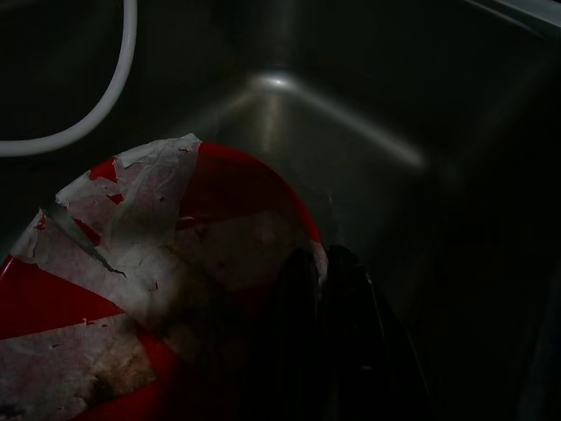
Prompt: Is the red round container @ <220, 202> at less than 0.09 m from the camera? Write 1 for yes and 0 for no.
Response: 0

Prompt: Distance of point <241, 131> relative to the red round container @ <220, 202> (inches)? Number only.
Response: 11.2

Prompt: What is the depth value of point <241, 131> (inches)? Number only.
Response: 16.1

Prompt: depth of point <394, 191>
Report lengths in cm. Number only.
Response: 39.8

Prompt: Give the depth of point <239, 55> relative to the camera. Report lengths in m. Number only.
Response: 0.389

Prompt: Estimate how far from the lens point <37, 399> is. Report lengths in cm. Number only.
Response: 12.5

